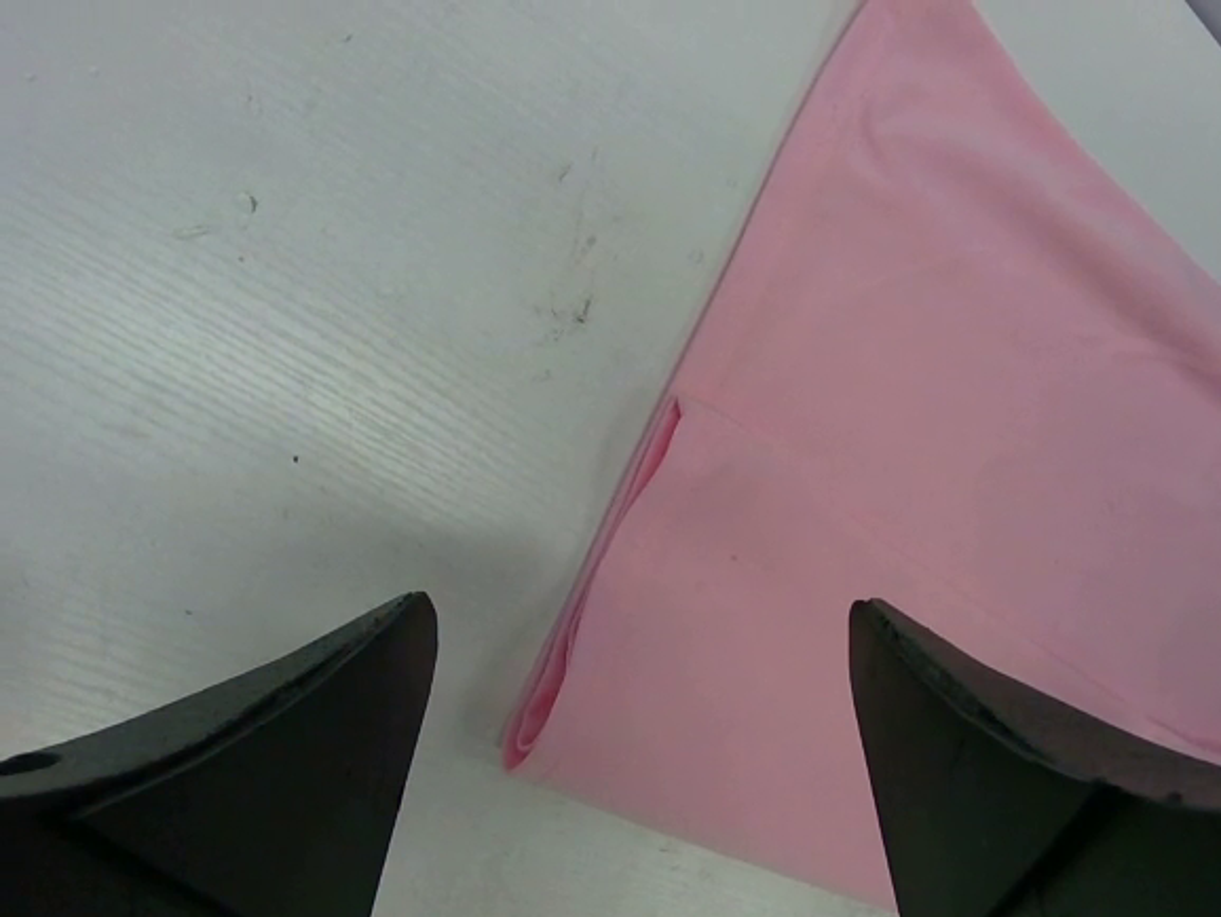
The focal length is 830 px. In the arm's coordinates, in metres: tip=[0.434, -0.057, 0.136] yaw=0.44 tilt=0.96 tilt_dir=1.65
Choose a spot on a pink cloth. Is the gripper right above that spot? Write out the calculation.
Pink cloth: pixel (964, 400)
Spot straight below the gripper: (487, 567)
Offset right in the image ≈ 0.190 m
Offset up in the image ≈ 0.063 m
Image right, in the arm's axes = (cos(yaw), sin(yaw)) = (cos(0.44), sin(0.44)) = (0.905, 0.426)
Image up, in the arm's axes = (-sin(yaw), cos(yaw)) = (-0.426, 0.905)
Move = offset right * image right + offset up * image up = 0.190 * (0.905, 0.426) + 0.063 * (-0.426, 0.905) = (0.145, 0.138) m
New position = tip + move = (0.434, -0.057) + (0.145, 0.138) = (0.579, 0.081) m
Length of the move = sqrt(0.145^2 + 0.138^2) = 0.200 m
Lined up (within 0.02 m)? 0.200 >= 0.02, so no
